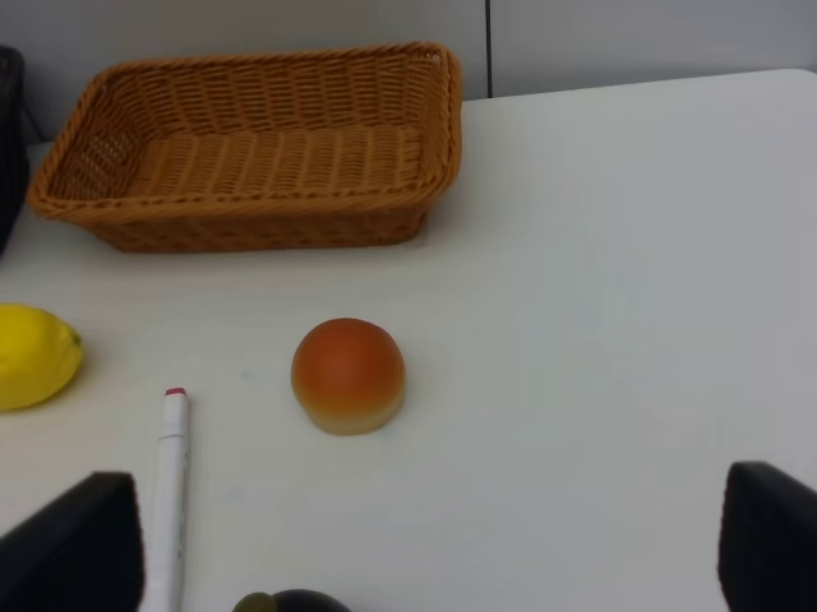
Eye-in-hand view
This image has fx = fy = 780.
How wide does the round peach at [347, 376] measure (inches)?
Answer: 2.4
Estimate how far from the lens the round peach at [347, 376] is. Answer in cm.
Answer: 40.8
